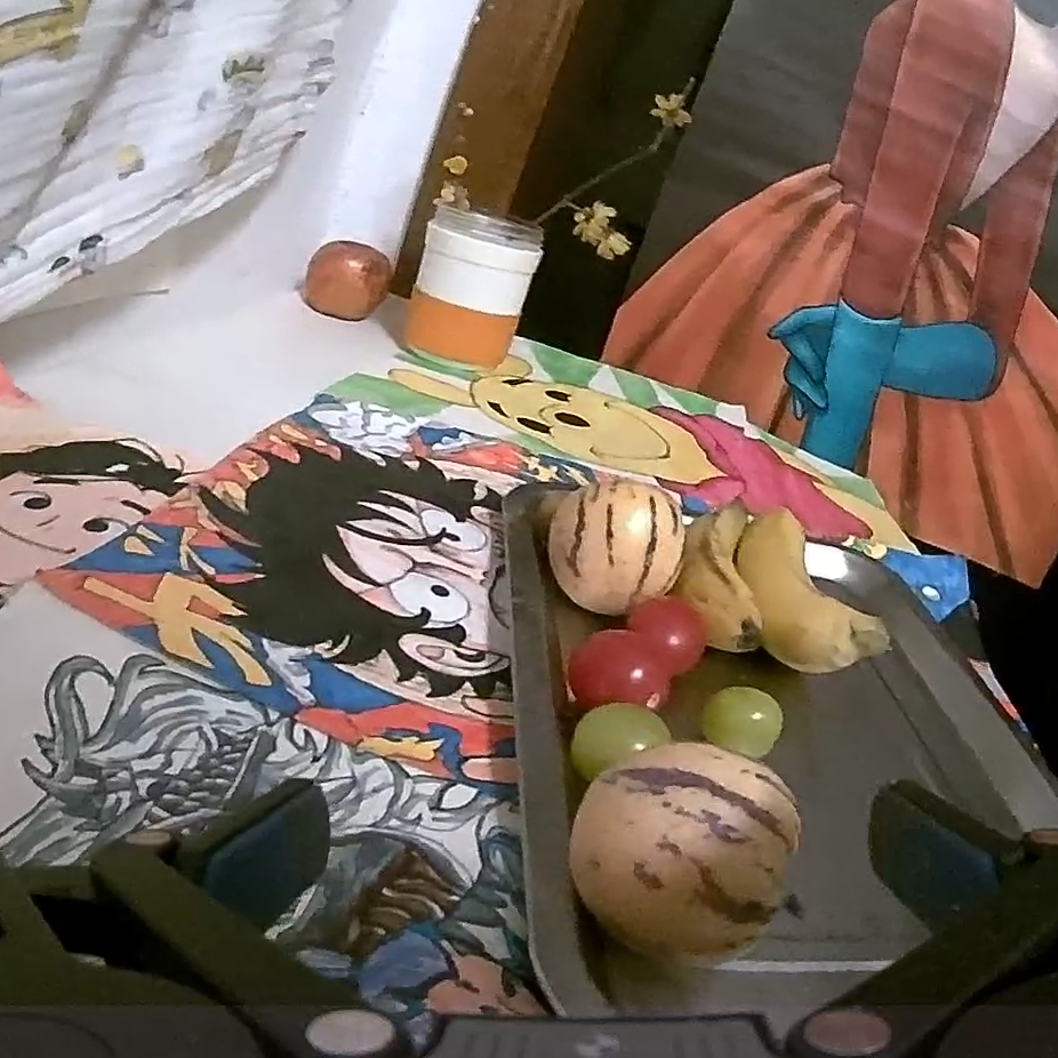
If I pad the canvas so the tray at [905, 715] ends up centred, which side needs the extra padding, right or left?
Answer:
Right
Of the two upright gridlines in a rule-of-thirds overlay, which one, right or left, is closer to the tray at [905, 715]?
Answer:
Right
